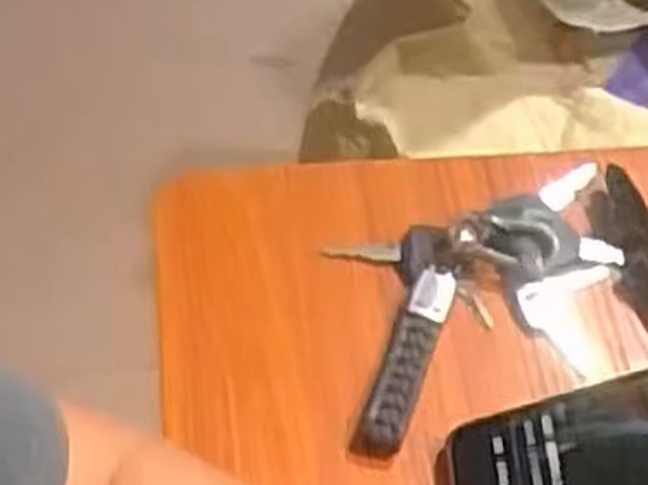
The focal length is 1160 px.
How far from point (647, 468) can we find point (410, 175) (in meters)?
0.181

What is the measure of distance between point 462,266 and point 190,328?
0.113 meters

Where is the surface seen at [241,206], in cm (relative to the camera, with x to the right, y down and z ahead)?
(-3.5, -1.5, 48.4)

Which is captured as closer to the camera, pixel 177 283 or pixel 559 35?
pixel 177 283

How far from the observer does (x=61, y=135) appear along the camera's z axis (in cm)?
128.8

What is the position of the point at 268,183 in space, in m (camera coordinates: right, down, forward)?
(-0.024, -0.025, 0.501)

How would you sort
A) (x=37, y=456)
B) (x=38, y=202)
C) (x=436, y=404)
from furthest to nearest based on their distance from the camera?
(x=38, y=202)
(x=436, y=404)
(x=37, y=456)

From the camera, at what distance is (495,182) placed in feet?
1.769

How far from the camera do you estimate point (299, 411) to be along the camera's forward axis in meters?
0.443

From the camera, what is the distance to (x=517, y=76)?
91.9 cm

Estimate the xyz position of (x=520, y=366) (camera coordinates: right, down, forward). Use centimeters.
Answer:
(7.7, 4.9, 45.5)

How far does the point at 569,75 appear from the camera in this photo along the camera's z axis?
3.122ft

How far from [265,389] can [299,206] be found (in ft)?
0.276

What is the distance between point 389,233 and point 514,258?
0.053m

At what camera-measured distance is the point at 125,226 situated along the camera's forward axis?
1.277 m

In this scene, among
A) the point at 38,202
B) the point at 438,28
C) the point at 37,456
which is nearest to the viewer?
the point at 37,456

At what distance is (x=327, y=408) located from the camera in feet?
1.458

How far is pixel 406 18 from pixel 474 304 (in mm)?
458

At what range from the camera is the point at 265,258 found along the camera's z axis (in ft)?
1.582

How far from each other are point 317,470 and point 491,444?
0.216ft

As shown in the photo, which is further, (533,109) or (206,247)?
(533,109)

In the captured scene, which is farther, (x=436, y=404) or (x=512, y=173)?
(x=512, y=173)

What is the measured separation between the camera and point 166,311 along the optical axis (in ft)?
1.544
